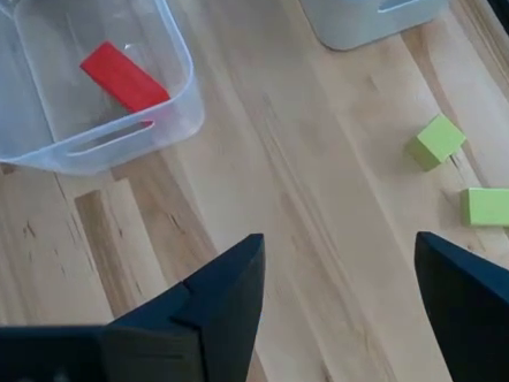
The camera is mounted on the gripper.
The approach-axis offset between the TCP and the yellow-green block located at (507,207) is eighteen centimetres.
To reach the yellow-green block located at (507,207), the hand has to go right.
